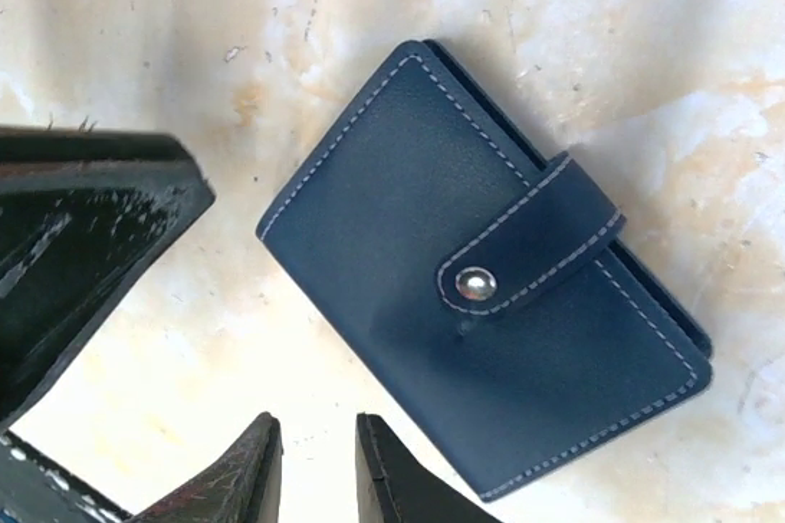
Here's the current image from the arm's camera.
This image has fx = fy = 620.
Q1. Say whether the silver stud @ (473,279) is left of the gripper. Return JSON.
A1. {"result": false}

Q2. Left of the end effector or right of it, where's the wallet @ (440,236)? Return JSON.
A2. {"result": "right"}

Q3. Along the approach vector, what's the offset from the TCP to the silver stud @ (473,279) (mm)? Return JSON.
A3. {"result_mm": 26}

Q4. How much more must the gripper move forward for its fingers to be level with the wallet (mm)? Return JSON.
A4. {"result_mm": 37}

